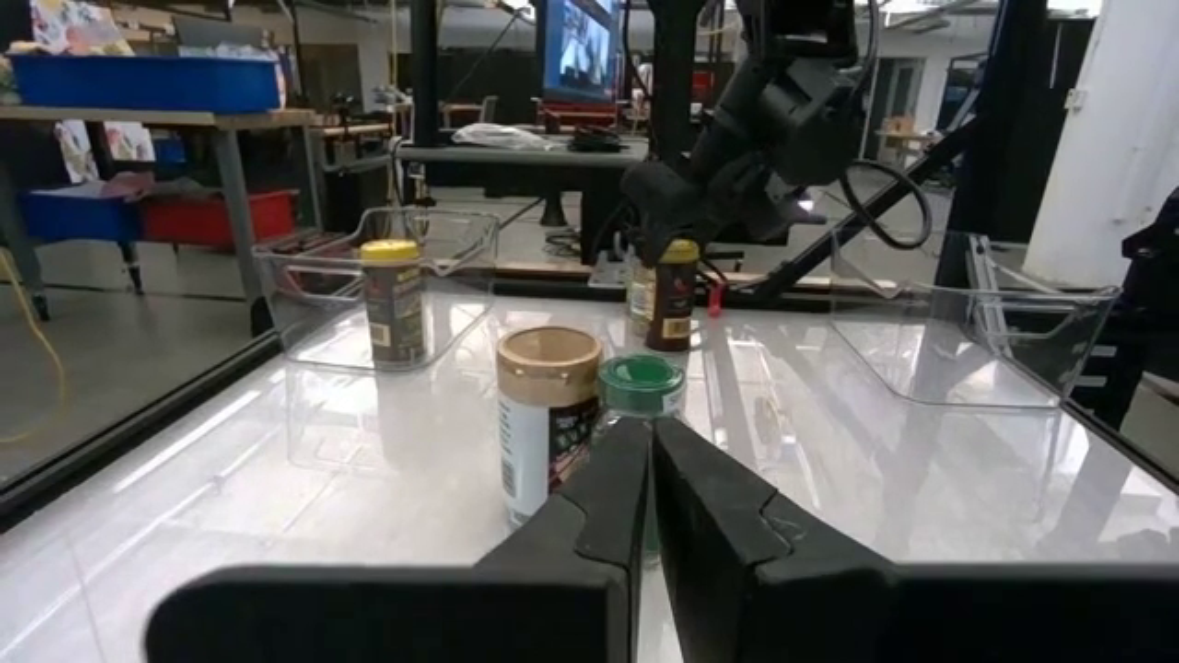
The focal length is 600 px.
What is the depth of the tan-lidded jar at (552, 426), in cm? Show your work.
True span ≈ 4.9 cm
Edge pixels: (500, 426), (592, 426)
Span in pixels = 592 - 500 = 92 px
Depth = focal length * true span / span in pixels = 600 * 4.9 / 92 = 32.0 cm
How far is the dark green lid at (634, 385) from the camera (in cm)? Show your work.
True span ≈ 3.9 cm
Edge pixels: (599, 385), (682, 385)
Span in pixels = 682 - 599 = 83 px
Depth = focal length * true span / span in pixels = 600 * 3.9 / 83 = 28.2 cm
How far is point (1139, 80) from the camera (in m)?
2.704
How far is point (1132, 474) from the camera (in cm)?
43.0
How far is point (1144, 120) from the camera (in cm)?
271.3
